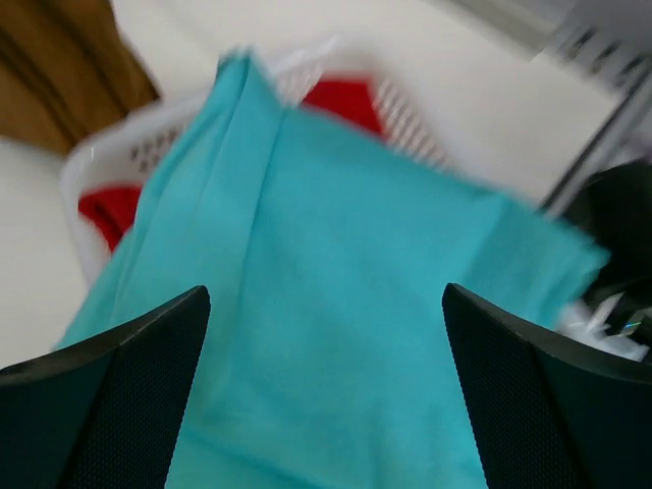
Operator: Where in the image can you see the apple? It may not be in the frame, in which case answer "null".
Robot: null
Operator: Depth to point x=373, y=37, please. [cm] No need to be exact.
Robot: 44 cm
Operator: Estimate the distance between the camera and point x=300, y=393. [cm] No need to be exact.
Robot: 24 cm
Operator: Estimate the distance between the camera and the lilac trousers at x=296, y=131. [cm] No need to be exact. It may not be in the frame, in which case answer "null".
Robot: null
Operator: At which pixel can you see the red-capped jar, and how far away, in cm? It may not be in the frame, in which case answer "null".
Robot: null
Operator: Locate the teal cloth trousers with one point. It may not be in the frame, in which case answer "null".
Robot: x=336, y=285
